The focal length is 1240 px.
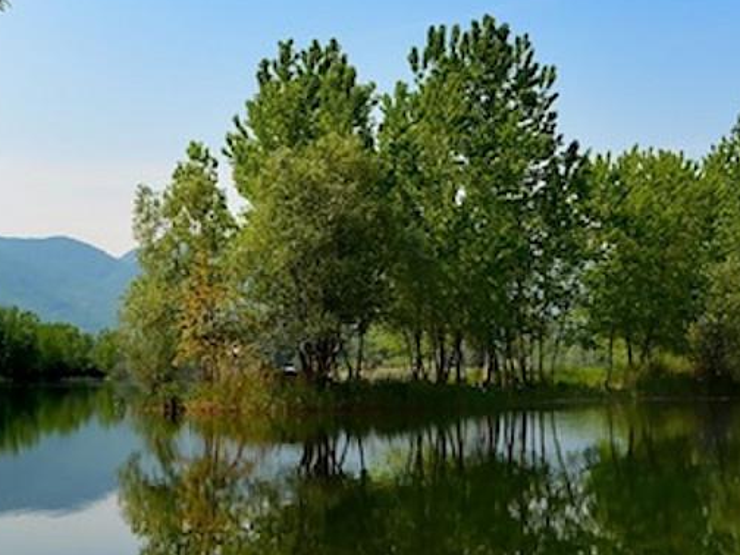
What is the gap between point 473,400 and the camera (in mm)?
53204

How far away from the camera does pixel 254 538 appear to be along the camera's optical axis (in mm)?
18293

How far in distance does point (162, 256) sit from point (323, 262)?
28.5 ft

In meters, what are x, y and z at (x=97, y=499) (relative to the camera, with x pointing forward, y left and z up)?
(23.46, 5.24, -4.29)

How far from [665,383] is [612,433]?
24.2m

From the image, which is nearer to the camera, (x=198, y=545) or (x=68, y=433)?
(x=198, y=545)

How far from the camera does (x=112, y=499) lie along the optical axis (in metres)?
23.4

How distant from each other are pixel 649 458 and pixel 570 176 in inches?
1021

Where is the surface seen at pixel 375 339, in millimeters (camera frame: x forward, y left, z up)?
(67784, -149, -3376)

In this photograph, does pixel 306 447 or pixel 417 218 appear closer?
pixel 306 447

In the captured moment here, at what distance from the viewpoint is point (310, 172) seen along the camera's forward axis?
43.1 m

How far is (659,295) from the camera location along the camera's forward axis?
60.5 m

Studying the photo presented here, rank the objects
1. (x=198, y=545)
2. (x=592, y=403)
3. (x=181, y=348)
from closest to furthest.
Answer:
1. (x=198, y=545)
2. (x=181, y=348)
3. (x=592, y=403)

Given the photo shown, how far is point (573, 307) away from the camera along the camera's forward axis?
59561mm

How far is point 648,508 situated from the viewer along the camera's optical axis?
21698 mm

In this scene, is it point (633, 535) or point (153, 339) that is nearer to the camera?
point (633, 535)

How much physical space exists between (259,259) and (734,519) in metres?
25.3

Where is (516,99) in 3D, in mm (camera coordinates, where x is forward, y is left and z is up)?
(52879, -5875, 7364)

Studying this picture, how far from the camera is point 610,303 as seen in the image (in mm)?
59712

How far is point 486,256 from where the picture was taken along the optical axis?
5189 cm

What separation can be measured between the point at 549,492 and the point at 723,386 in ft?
131

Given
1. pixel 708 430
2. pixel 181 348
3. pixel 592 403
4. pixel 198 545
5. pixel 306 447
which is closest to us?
pixel 198 545

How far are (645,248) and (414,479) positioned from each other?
37272 mm
